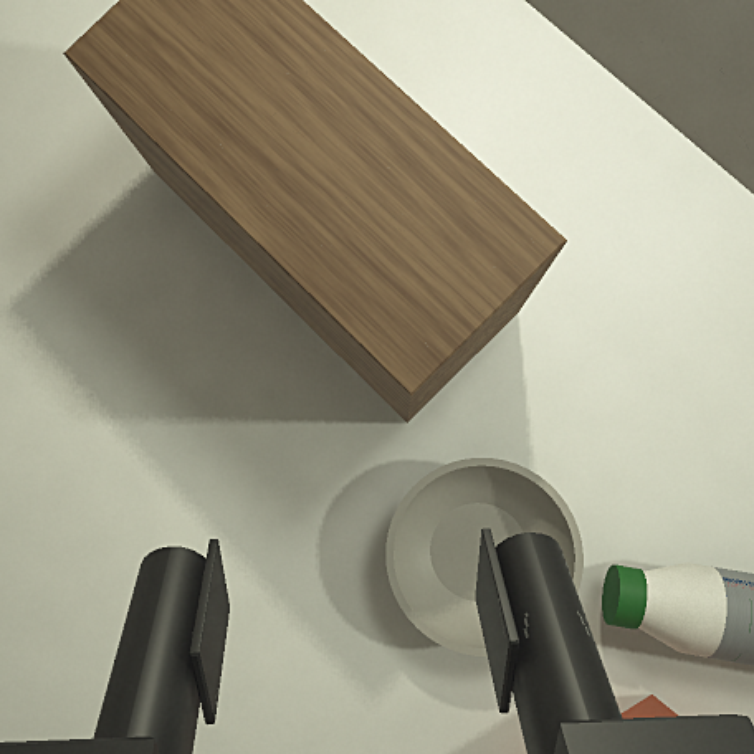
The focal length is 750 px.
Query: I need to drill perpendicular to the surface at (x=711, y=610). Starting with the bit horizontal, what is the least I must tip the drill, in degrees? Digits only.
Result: 84
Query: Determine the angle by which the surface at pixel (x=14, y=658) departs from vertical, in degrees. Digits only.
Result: 90
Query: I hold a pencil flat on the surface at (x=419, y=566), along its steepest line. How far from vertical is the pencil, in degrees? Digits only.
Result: 56
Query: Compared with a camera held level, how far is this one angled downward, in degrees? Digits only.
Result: 81
